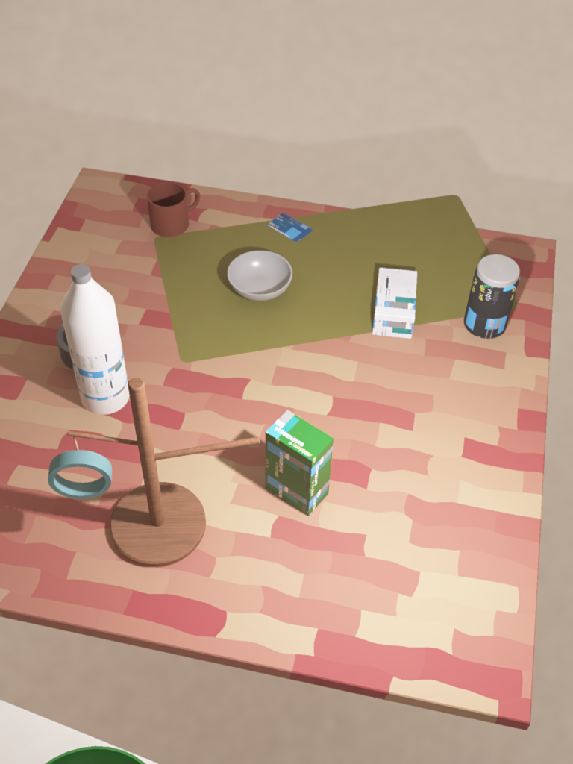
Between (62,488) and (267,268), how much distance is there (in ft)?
2.326

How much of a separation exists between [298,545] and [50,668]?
1.076 m

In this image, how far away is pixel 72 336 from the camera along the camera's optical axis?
1.579 meters

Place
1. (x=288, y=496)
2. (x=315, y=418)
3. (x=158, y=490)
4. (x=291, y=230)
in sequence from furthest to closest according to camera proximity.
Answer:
(x=291, y=230)
(x=315, y=418)
(x=288, y=496)
(x=158, y=490)

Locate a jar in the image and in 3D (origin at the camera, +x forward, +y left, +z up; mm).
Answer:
(492,296), at (1768, -378, 157)

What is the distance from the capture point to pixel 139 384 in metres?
1.300

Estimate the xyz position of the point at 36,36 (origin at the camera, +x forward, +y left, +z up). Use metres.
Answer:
(4.187, 1.087, 1.506)

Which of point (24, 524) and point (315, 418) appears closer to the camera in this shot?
point (24, 524)

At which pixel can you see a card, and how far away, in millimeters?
[289, 227], 2060 millimeters

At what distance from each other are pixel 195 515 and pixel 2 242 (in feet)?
6.768

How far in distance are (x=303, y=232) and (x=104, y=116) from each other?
2059mm

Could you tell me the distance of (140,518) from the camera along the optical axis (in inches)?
61.86

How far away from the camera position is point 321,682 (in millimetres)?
1427

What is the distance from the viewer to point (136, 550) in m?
1.533

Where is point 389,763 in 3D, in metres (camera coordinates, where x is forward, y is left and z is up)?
(2.213, -0.238, -0.878)

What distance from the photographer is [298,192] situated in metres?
3.534

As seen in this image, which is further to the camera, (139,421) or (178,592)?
(178,592)

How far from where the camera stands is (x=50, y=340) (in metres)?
1.838

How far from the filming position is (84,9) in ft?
14.236
